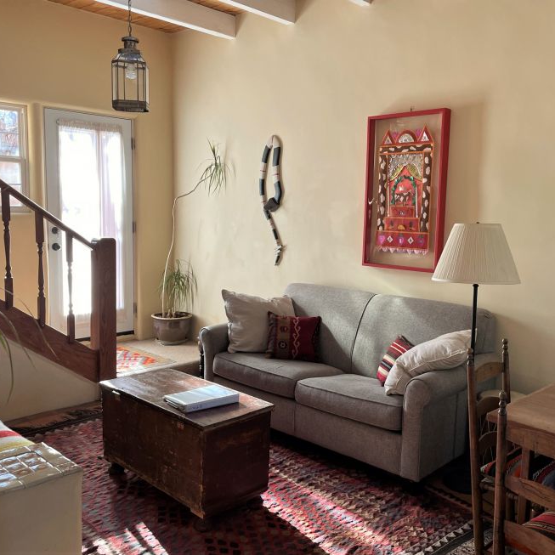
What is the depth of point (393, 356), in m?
3.488
